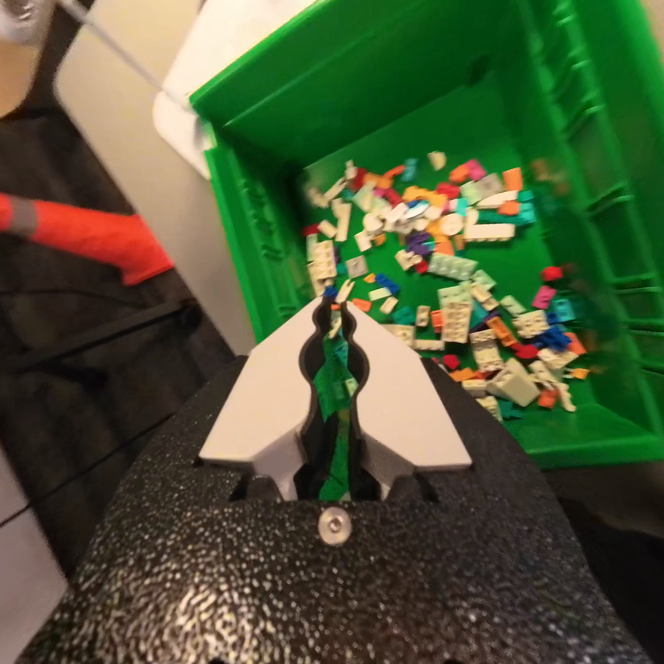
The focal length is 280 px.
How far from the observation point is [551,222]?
0.194 meters

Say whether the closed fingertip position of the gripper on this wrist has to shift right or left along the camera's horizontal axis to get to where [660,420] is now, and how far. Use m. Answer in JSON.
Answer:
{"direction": "right", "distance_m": 0.183}

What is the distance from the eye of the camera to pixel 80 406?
59.12 inches

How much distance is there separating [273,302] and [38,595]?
7.969 feet

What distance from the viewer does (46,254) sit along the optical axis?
149.7 cm

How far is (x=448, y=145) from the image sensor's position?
22.2 centimetres

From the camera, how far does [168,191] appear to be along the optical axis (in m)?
0.310

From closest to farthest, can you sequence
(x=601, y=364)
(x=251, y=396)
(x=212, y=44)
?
(x=251, y=396)
(x=601, y=364)
(x=212, y=44)

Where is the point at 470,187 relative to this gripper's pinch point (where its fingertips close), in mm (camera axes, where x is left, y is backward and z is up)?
(-107, -64, 97)

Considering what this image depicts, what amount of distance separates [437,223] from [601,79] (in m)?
0.108

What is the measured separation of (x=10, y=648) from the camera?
4.297 feet

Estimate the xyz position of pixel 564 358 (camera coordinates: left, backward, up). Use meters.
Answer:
(-0.166, -0.200, -0.019)

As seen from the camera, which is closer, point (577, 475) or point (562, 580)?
point (562, 580)

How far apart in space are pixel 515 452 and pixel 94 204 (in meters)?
1.894

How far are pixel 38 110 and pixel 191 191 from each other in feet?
5.338

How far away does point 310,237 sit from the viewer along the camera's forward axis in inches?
10.15

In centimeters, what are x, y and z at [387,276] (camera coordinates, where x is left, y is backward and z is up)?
(-4.9, -24.3, 4.8)

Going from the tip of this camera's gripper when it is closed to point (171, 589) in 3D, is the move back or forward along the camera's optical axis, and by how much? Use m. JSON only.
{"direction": "back", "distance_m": 0.110}

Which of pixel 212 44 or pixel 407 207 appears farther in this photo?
pixel 212 44

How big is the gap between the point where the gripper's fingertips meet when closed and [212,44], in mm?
318

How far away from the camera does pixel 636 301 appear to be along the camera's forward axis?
14.7cm

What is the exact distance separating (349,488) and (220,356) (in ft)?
3.692

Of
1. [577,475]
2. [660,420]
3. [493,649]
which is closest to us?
[493,649]

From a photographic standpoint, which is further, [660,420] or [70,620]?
[660,420]

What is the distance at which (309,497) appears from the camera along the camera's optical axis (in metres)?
0.176

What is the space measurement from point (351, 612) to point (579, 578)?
3.9cm

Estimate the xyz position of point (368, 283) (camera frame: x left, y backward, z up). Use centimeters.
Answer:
(-3.3, -24.9, 4.3)
